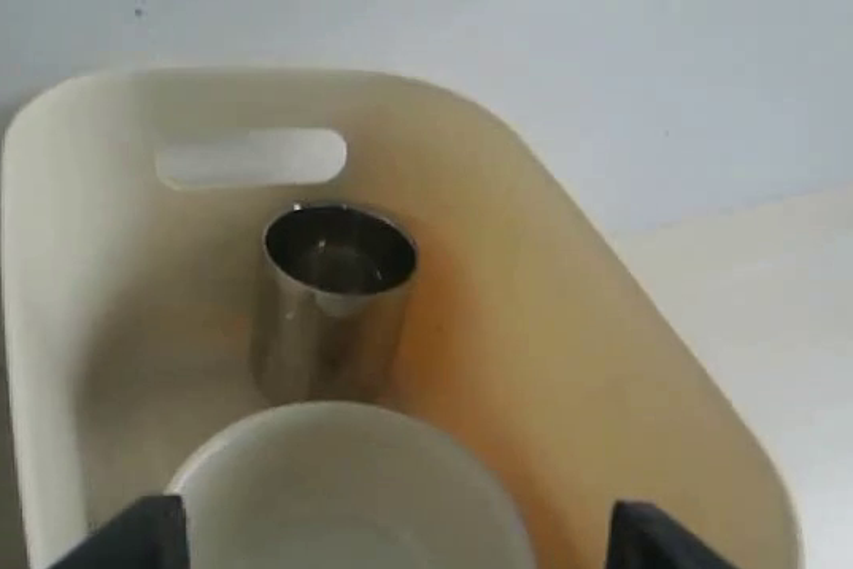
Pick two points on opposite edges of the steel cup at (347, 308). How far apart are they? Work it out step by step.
Real size ≈ 6.2 cm
Endpoints: (258, 297), (402, 315)
Size in the image = √((402 − 258)² + (315 − 297)²) = 145 px
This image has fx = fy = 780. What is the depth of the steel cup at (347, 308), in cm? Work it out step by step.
Depth = focal length × real size ÷ size in the image = 780 × 6.2 ÷ 145 = 33.4 cm
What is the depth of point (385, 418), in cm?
28.2
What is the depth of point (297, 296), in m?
0.311
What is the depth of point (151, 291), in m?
0.342
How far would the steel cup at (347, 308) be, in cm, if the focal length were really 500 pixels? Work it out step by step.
Depth = focal length × real size ÷ size in the image = 500 × 6.2 ÷ 145 = 21.4 cm
